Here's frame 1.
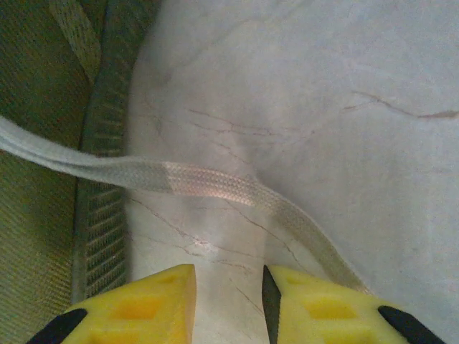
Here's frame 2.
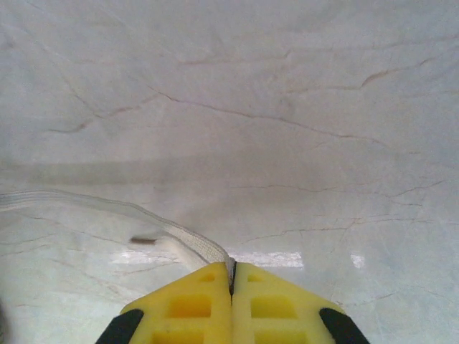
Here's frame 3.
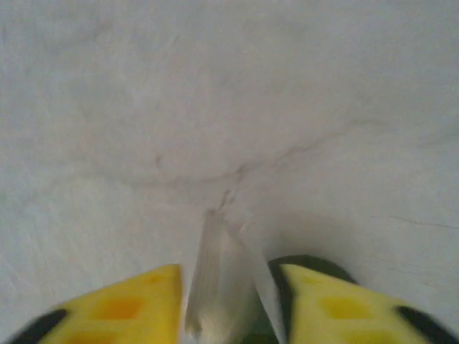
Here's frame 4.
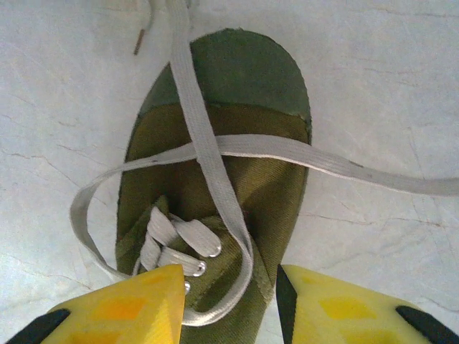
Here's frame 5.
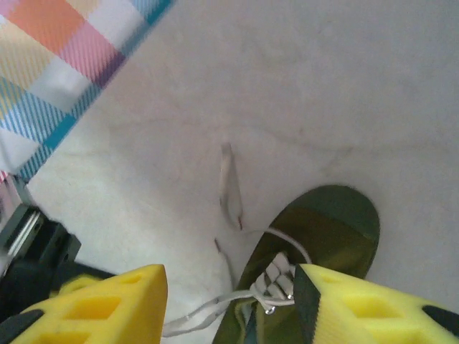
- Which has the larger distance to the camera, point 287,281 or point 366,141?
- I'd go with point 366,141.
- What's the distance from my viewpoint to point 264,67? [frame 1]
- Around 8.9cm.
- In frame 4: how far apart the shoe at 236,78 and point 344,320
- It's about 10.9cm.
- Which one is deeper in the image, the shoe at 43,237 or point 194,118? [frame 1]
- I think point 194,118.
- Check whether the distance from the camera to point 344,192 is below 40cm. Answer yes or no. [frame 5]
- yes
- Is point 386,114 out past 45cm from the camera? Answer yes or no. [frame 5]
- no
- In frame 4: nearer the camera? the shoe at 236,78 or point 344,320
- Pretty sure it's point 344,320.
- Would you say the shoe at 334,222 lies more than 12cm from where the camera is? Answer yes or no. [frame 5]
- yes
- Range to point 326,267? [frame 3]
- It's 17.4cm away.
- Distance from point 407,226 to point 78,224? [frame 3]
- roughly 23.8cm
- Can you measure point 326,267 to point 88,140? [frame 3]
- approx 19.7cm
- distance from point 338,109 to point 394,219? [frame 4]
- Close to 7.3cm.
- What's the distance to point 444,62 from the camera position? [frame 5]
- It's about 31.1cm away.
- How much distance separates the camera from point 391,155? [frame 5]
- Roughly 30.3cm from the viewpoint.
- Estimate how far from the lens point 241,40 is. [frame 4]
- Close to 13.4cm.
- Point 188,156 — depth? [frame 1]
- I'd say 10.2cm.
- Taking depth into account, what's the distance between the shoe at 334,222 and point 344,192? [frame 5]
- Straight line: 3.2cm.
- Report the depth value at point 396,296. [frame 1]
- It's roughly 7.9cm from the lens.
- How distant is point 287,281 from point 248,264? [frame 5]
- Best guess: 5.7cm.
